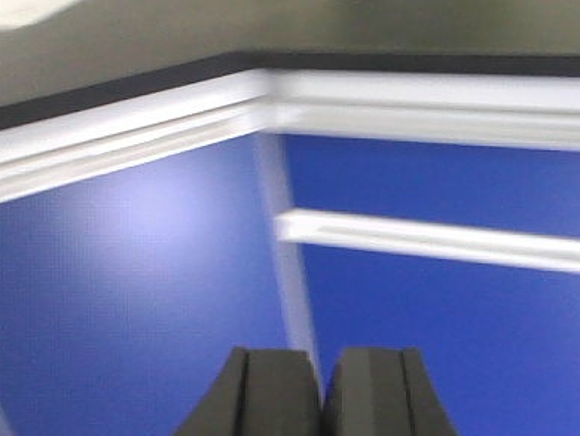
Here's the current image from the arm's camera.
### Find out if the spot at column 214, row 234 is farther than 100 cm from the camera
no

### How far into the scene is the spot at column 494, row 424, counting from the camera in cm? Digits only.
92

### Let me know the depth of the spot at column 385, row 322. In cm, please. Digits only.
89

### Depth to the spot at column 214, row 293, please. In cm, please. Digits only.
90

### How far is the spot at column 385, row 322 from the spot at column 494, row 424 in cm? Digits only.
20

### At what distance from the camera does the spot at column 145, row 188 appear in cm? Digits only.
78

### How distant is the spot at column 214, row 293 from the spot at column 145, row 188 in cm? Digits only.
18

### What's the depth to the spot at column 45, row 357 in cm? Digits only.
84

